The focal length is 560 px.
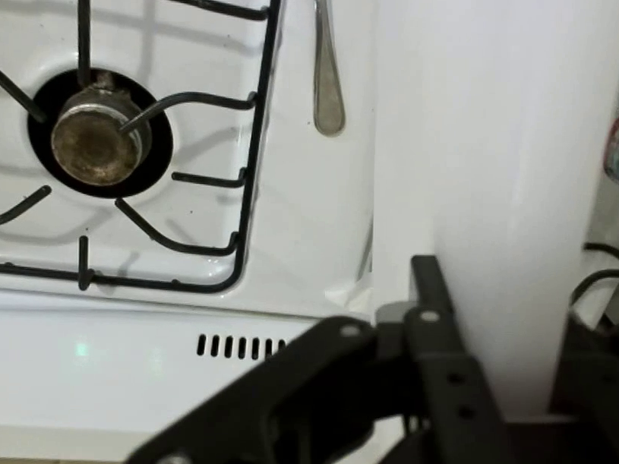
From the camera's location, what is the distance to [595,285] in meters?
0.503

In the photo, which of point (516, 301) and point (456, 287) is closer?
point (516, 301)

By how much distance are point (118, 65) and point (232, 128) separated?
89 millimetres

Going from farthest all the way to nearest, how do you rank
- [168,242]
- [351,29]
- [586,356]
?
[168,242] > [351,29] > [586,356]

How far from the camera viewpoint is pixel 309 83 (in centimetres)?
40.2

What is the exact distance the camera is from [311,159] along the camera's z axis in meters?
0.429

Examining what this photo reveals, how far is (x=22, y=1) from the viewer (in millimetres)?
389

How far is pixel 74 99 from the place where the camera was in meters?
0.418

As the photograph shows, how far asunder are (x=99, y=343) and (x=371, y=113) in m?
0.277

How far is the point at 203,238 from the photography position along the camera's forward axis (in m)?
0.477

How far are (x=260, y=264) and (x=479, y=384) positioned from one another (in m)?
0.383

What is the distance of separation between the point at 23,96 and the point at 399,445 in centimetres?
36.1

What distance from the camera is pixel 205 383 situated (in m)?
0.440

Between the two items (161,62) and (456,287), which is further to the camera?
(161,62)

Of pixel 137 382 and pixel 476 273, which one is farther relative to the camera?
pixel 137 382

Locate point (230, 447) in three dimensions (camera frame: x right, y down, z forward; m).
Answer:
(-0.012, 0.034, 0.088)

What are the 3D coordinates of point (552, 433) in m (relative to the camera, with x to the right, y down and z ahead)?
(0.041, 0.034, 0.090)

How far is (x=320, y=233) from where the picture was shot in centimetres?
45.9

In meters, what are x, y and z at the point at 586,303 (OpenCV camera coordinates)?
(0.263, 0.068, 0.509)

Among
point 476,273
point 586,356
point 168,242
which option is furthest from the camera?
point 168,242

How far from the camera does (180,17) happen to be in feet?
1.301

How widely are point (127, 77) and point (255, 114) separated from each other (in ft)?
0.313

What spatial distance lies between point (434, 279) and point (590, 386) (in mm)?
58
